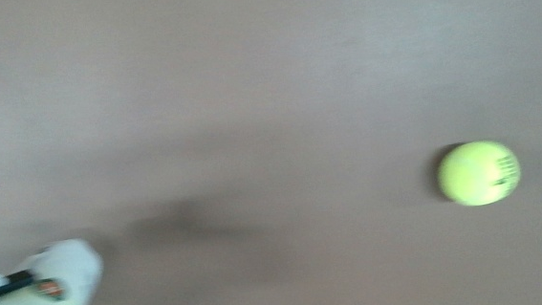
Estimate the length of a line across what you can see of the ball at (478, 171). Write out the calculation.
Actual size: about 6.8 cm
Edge pixels: (474, 141), (483, 205)
Size in pixels = sqrt((483 - 474)^2 + (205 - 141)^2) = 65 px
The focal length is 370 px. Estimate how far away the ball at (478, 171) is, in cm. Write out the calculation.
Distance from the camera = focal length * actual size / size in pixels = 370 * 6.8 / 65 = 38.7 cm
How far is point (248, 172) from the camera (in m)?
0.46
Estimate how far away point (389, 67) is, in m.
0.41
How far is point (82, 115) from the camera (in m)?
0.46
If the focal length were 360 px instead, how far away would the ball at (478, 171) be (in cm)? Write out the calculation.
Distance from the camera = focal length * actual size / size in pixels = 360 * 6.8 / 65 = 37.7 cm
